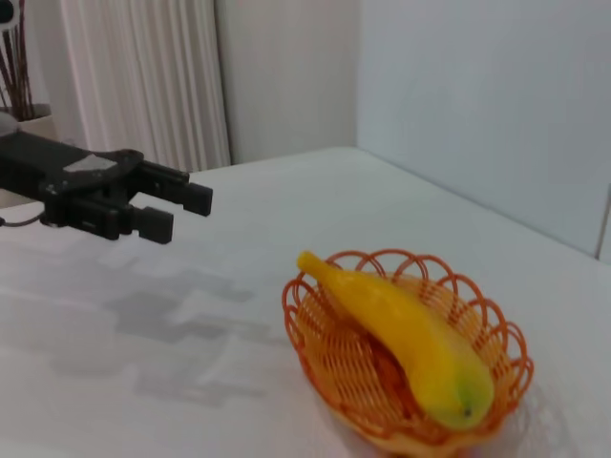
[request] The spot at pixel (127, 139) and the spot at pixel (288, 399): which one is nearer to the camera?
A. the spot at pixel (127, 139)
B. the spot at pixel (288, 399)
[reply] B
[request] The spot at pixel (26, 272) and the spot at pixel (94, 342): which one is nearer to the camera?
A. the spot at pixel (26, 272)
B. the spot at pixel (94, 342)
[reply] B
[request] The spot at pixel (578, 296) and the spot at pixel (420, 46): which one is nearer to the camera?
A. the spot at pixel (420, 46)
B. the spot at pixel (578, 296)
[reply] B
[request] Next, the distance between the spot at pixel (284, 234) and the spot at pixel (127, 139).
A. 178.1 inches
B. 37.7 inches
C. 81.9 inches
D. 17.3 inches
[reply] B
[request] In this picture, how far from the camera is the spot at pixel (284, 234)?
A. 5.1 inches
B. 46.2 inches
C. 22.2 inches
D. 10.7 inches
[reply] C
